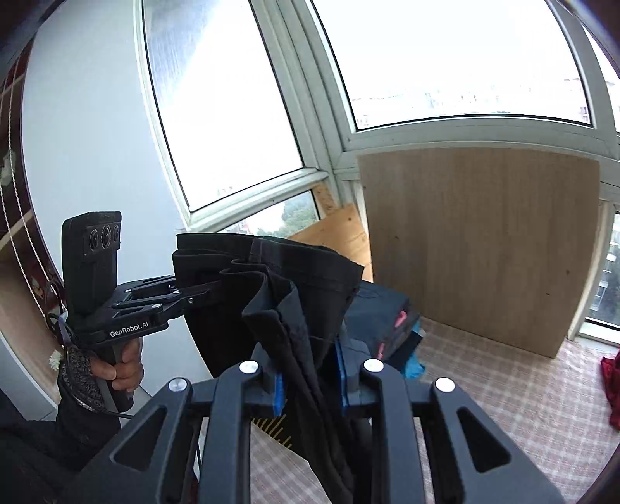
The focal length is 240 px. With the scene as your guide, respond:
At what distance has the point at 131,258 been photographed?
371 millimetres

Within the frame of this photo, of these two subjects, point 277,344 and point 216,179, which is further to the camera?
point 216,179

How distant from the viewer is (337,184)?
2.142ft

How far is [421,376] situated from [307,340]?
44.4 cm

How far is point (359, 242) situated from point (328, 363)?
597 mm

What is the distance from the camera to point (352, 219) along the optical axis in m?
0.663

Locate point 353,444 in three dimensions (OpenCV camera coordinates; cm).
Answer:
(2.2, 9.4, 9.2)

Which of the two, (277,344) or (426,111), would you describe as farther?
(426,111)

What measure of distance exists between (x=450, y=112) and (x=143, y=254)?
67.7 cm

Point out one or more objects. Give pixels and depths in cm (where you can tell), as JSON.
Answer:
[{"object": "red garment", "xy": [612, 388]}, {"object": "checked pink-and-grey bed cover", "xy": [504, 392]}, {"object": "pale wood-grain board", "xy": [481, 240], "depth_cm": 37.6}]

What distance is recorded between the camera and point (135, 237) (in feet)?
1.207

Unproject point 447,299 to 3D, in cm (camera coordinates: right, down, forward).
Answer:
(31.8, 9.5, 48.4)

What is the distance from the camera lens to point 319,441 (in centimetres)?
9.4

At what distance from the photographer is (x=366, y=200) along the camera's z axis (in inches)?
22.37

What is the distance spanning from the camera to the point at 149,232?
385 millimetres

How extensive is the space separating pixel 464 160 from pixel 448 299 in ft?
1.018

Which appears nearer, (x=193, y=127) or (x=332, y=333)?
(x=332, y=333)

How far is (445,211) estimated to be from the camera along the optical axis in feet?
1.371
